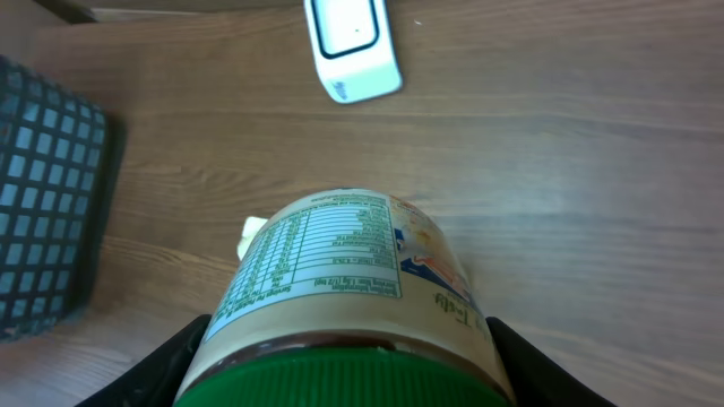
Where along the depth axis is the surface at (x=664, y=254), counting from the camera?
33.6cm
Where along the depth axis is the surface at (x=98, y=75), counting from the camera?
65.7cm
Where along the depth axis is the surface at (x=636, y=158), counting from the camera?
35.6cm
